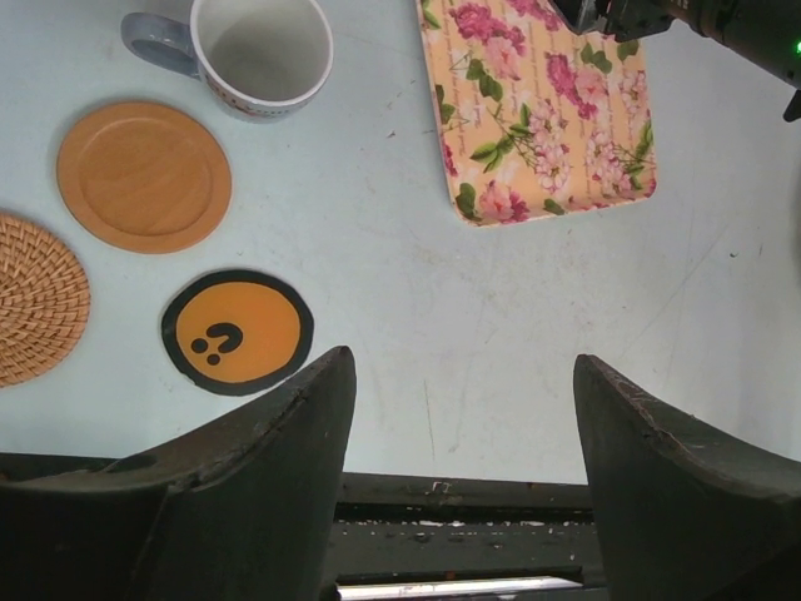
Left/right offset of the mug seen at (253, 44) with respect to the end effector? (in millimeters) left by 128
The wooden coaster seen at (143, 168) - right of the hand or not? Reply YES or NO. NO
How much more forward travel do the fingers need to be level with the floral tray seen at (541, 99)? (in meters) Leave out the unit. 0.330
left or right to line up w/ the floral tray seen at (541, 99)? right
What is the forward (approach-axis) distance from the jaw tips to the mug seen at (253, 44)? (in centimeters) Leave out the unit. 24.6
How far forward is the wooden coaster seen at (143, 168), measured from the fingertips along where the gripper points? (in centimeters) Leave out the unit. 18.1
